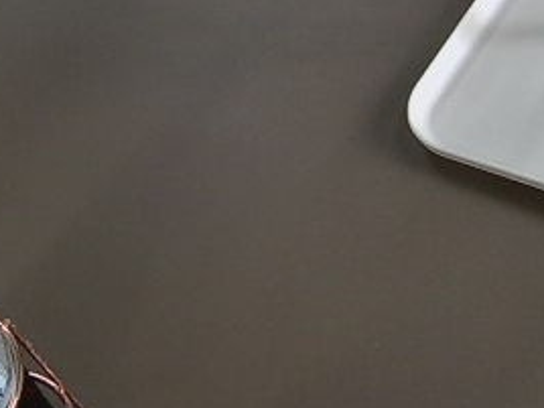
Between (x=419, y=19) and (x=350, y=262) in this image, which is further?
(x=419, y=19)

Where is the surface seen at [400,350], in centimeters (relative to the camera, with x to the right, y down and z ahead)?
(6.0, 6.9, 45.3)

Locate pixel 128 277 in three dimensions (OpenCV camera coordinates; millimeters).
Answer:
(-82, 42, 534)

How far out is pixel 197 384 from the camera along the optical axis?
480mm

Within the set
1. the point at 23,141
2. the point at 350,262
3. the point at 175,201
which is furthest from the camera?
the point at 23,141

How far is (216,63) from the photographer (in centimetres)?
60.7

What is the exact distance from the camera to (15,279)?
56.5 centimetres

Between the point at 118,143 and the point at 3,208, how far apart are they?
0.088 meters

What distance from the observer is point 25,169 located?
0.617 metres

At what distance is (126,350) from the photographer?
508 millimetres

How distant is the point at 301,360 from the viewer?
1.536 ft

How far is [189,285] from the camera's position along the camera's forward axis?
0.517 meters

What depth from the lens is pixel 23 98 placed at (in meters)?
0.659

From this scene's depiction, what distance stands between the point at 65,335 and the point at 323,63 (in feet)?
0.730

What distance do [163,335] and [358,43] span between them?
0.213 m

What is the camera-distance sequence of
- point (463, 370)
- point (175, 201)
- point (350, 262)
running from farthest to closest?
1. point (175, 201)
2. point (350, 262)
3. point (463, 370)

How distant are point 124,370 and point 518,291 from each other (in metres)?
0.205

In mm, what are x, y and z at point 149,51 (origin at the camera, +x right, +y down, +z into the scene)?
(-84, -105, 637)

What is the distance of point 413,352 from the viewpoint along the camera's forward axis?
17.72 inches

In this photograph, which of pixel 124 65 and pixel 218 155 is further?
pixel 124 65

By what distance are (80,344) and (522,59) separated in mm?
289

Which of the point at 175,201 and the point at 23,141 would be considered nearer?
the point at 175,201

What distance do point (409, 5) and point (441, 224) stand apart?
0.526 ft
